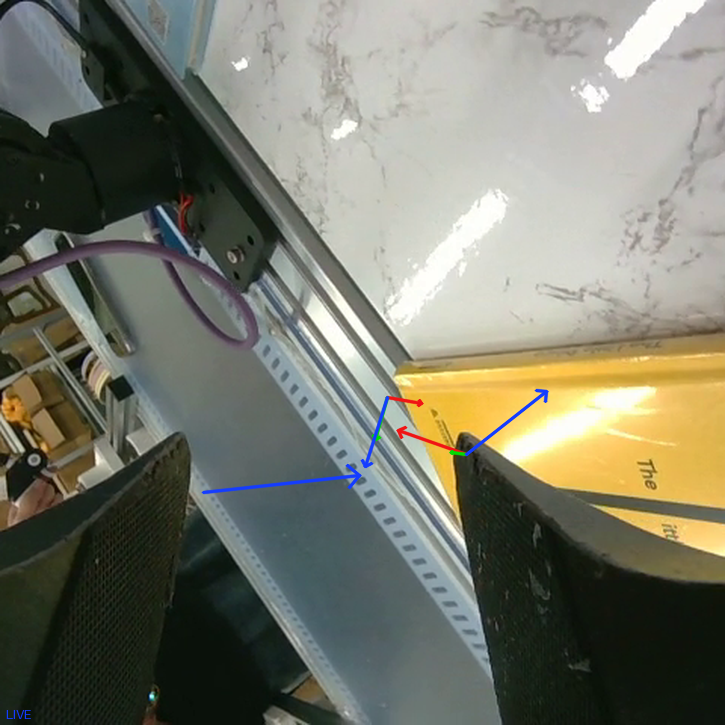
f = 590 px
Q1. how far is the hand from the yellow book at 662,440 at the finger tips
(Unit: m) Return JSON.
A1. {"value_m": 0.119}

